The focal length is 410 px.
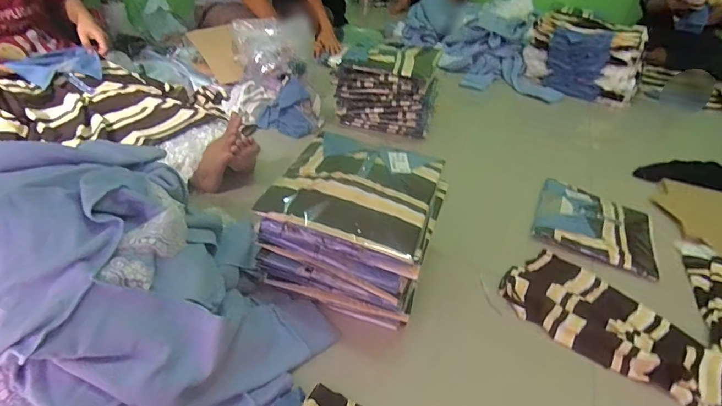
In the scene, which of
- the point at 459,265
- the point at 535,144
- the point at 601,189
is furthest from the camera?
the point at 535,144

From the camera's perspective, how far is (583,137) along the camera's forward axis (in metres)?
1.365

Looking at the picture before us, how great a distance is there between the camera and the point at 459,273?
827mm

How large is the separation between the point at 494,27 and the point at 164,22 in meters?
1.320

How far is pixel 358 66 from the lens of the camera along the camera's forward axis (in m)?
1.185

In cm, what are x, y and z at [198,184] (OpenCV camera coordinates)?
(-38.0, -4.4, 96.5)

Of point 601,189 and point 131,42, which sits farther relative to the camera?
point 131,42

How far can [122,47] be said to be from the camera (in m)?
1.494

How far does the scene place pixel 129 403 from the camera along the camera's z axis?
1.576 ft

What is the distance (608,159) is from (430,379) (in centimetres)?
95.8

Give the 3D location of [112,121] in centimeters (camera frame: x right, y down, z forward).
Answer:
(-62.0, -20.4, 102.8)

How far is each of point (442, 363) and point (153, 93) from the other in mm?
1087

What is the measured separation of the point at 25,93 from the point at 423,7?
168.5 cm

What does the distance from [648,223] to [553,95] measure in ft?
2.833

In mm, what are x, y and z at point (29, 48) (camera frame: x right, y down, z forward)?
(-931, -433, 1157)

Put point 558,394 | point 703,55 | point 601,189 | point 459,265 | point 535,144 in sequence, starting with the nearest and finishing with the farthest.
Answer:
point 558,394
point 459,265
point 601,189
point 535,144
point 703,55

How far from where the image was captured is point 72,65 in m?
1.106

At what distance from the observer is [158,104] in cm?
110.8

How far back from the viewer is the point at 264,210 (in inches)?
25.69

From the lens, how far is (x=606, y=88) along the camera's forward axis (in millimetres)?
1565

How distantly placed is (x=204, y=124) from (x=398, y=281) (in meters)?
0.682

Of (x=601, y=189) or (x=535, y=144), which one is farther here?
(x=535, y=144)

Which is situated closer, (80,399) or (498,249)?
(80,399)
